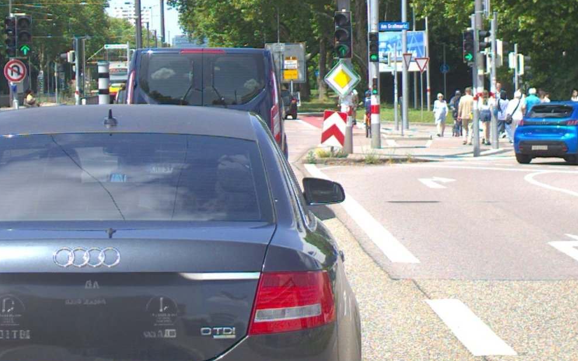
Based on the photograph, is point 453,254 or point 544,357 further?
point 453,254

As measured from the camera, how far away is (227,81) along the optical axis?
22.3 metres

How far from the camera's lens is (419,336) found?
40.2ft

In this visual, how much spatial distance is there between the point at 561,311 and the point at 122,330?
7.85m

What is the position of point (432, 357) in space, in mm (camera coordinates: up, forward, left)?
(-991, 11370, -810)

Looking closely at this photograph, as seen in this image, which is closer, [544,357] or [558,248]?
[544,357]

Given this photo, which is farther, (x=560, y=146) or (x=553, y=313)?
(x=560, y=146)

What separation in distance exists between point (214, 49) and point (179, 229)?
16064 millimetres

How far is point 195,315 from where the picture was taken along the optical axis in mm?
6242

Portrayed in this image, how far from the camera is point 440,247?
19037 mm

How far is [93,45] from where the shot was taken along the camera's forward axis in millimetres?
76787

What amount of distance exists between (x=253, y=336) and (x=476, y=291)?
8889mm

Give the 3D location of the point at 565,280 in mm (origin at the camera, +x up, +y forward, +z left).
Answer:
(-791, 16048, -2207)

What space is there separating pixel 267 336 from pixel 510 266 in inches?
434

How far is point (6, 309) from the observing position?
19.9ft

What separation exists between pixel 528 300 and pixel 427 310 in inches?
46.7

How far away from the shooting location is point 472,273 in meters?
16.5

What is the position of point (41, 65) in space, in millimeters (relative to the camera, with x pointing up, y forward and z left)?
(3067, 53430, 6656)

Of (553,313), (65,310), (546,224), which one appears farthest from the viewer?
(546,224)

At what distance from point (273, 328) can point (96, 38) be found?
71101 millimetres

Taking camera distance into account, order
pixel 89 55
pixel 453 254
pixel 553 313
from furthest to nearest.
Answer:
pixel 89 55 → pixel 453 254 → pixel 553 313

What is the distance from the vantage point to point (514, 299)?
1459cm

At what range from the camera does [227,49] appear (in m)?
22.3
